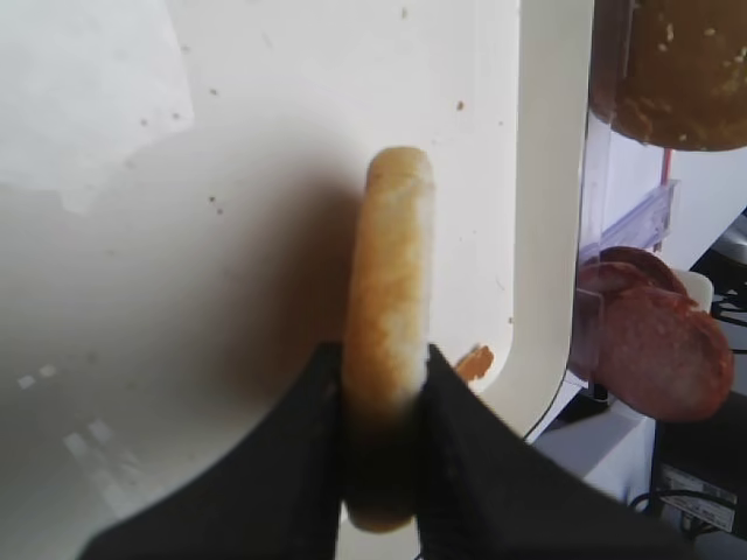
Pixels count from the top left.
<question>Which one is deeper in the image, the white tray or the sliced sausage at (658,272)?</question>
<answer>the sliced sausage</answer>
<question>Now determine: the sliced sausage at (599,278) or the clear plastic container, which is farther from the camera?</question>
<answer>the clear plastic container</answer>
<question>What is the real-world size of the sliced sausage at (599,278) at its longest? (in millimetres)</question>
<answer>about 33 mm</answer>
